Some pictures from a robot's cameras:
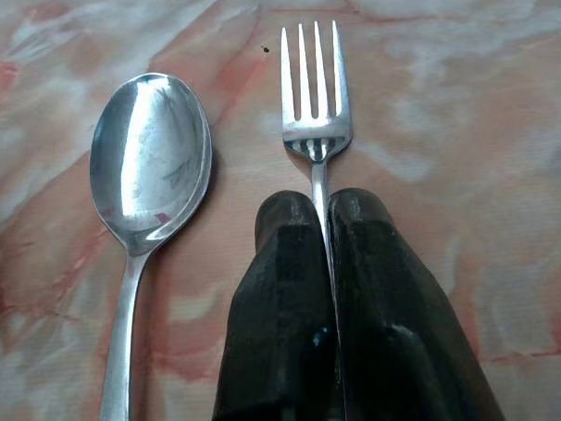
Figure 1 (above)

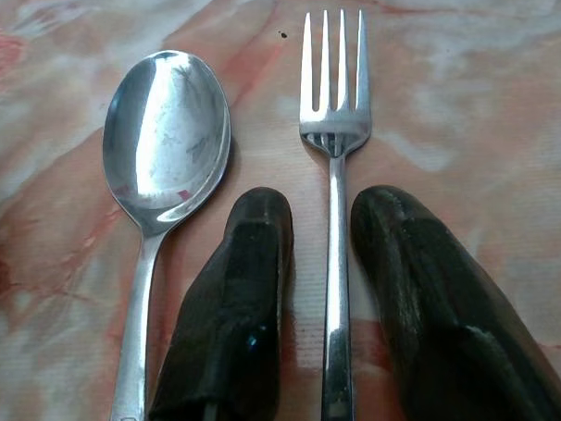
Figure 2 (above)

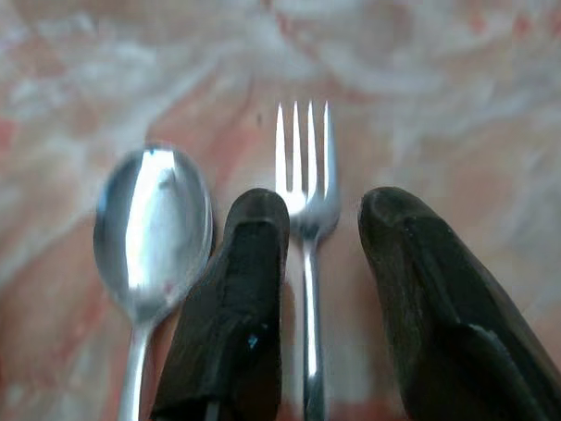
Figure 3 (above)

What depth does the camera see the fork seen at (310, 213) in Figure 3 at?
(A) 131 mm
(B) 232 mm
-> A
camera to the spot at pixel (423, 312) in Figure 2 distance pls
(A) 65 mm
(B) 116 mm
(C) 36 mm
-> A
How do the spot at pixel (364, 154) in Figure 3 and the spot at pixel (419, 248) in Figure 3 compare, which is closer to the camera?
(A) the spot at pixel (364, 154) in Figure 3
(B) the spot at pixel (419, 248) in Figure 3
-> B
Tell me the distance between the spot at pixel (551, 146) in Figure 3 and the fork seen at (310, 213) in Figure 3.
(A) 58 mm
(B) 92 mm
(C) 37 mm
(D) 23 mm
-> B
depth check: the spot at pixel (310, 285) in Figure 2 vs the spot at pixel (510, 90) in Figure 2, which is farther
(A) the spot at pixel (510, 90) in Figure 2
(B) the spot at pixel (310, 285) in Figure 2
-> A
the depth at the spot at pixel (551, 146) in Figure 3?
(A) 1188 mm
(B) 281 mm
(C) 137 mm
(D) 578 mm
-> C
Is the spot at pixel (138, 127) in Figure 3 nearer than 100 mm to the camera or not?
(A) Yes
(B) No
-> B
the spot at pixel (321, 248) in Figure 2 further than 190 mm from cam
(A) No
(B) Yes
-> A
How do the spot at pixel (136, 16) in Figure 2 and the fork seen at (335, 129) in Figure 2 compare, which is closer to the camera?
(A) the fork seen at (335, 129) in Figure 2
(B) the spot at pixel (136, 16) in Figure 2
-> A
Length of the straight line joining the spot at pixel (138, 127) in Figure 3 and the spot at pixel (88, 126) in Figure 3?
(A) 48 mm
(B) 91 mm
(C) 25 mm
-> C
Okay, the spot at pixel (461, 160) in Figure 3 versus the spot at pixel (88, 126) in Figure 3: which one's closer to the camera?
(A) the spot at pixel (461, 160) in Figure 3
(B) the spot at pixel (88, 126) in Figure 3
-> A
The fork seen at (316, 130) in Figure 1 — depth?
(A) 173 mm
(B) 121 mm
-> B
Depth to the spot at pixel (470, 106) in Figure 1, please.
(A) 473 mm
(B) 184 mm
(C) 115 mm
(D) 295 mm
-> C
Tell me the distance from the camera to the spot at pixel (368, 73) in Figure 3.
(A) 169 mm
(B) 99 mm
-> A
